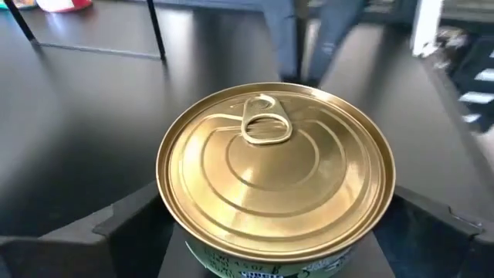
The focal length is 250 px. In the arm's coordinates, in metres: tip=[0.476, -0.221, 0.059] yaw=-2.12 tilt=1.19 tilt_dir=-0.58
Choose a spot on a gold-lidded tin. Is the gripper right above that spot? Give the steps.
Gold-lidded tin: pixel (275, 170)
Where the gripper would land: (272, 184)
Error right in the picture: about -0.002 m
Error up in the picture: about -0.010 m (as if seen from straight overhead; perspective puts the point's pixel above the landing spot)
Picture right, in the arm's axes = (cos(yaw), sin(yaw)) = (cos(-2.12), sin(-2.12)) = (-0.522, -0.853)
Picture up, in the arm's axes = (-sin(yaw), cos(yaw)) = (0.853, -0.522)
Move = error right * picture right + error up * picture up = -0.002 * (-0.522, -0.853) + (-0.010) * (0.853, -0.522) = (-0.007, 0.007) m
Goal = tip + move = (0.476, -0.221) + (-0.007, 0.007) = (0.469, -0.214) m
Distance to move = sqrt((-0.007)^2 + 0.007^2) = 0.010 m
Lined up (within 0.02 m)? 0.010 < 0.02, so yes
